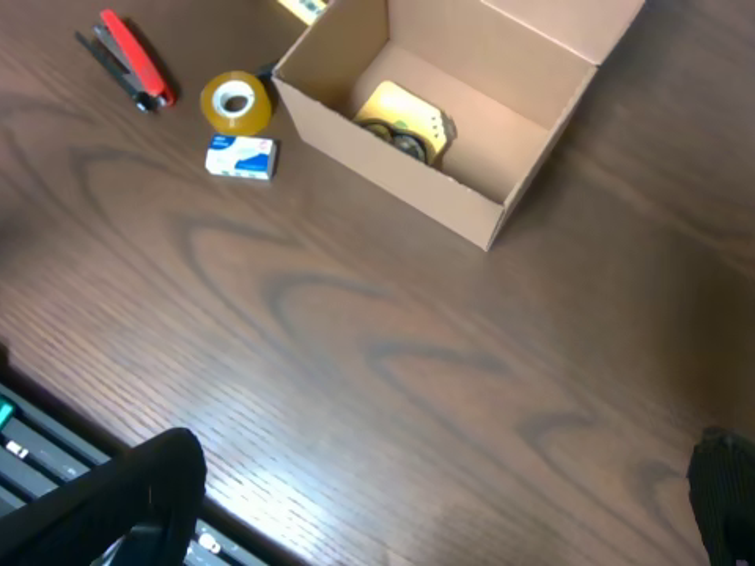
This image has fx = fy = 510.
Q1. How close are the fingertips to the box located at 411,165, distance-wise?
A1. 11.4 inches

